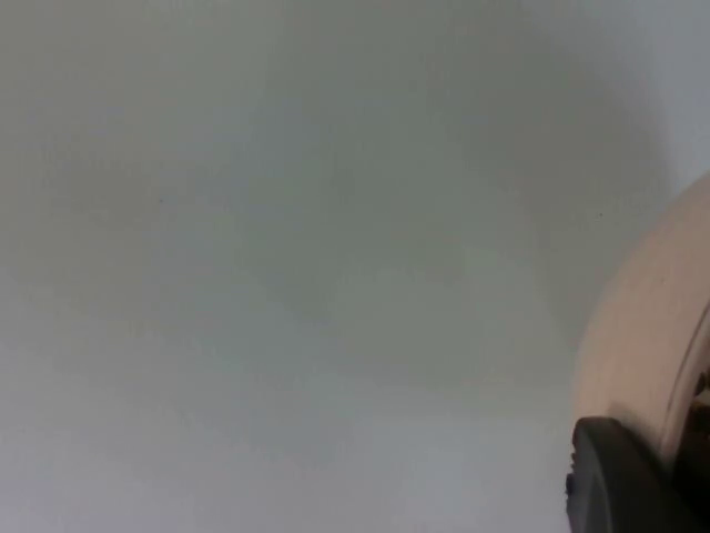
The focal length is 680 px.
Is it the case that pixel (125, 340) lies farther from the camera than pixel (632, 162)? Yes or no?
No

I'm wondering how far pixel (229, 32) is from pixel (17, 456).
That's roughly 14.2 cm.

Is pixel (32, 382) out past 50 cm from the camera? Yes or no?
No

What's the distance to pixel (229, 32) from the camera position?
20.6 cm or so.

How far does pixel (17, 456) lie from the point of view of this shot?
About 20.4 cm from the camera.

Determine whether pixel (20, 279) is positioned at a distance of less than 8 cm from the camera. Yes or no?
No

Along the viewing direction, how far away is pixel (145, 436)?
Close to 21.3 cm.

